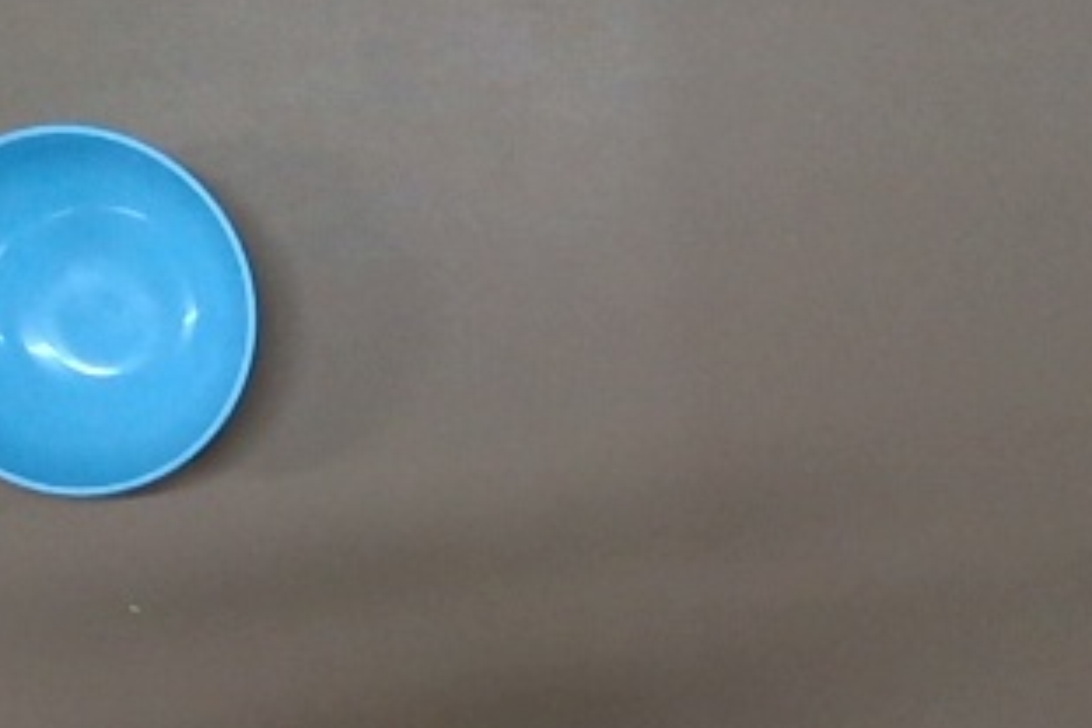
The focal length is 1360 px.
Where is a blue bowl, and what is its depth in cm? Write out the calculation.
Position in the image: (68, 309)
Opposite edges: (71, 127), (71, 495)
Span in pixels = 495 − 127 = 368 px
True span ≈ 13.6 cm
Depth = focal length × true span ÷ span in pixels = 1360 × 13.6 ÷ 368 = 50.3 cm
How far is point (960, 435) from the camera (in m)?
0.572
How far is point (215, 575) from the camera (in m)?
0.574
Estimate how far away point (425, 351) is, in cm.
55.8
